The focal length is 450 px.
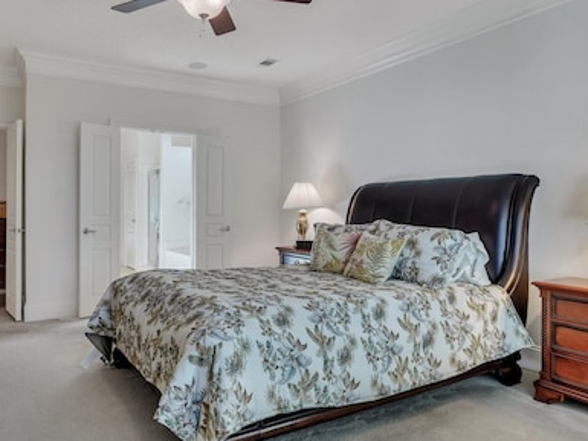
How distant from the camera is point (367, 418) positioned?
2484mm

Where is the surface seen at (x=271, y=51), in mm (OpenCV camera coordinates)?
(-234, -1636, 4311)

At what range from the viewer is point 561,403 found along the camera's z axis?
2.78 m

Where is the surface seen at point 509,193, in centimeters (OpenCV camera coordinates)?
(143, -19, 321)

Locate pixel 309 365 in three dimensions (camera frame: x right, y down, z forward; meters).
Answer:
(0.06, 0.65, 2.08)

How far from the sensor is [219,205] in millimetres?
5366

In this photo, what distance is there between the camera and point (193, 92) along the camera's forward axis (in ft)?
17.0

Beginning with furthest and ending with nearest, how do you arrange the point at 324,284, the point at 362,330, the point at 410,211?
the point at 410,211
the point at 324,284
the point at 362,330

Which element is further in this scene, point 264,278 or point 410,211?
point 410,211

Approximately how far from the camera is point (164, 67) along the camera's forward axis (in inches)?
185

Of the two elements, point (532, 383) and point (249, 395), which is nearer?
point (249, 395)

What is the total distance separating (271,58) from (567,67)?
8.37 ft

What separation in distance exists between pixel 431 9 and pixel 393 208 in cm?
157

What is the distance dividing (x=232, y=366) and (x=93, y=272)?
3.22 m

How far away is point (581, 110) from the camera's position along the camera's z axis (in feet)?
9.94

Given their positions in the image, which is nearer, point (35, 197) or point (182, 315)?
point (182, 315)

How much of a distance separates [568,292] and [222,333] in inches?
77.8

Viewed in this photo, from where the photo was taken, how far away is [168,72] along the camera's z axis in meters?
4.87

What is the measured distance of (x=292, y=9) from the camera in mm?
3426

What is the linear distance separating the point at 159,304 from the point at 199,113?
3.36 metres

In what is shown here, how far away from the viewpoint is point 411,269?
293 cm

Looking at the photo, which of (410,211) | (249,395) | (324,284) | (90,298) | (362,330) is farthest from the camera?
(90,298)

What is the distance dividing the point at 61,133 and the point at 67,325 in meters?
1.92
